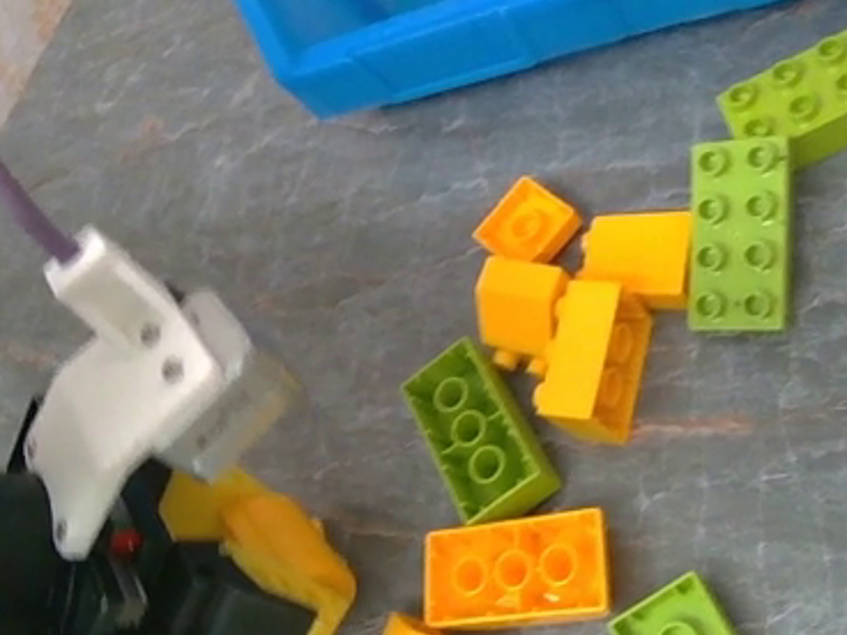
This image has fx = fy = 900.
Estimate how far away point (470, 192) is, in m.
0.39
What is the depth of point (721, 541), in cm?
28.2
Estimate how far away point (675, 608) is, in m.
0.27
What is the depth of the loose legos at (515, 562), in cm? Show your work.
Real size ≈ 3.5 cm
Edges: (511, 520), (521, 625)
Apparent size = sqrt((521 - 511)^2 + (625 - 520)^2) = 105 px
Depth = focal length * real size / apparent size = 900 * 3.5 / 105 = 30.0 cm
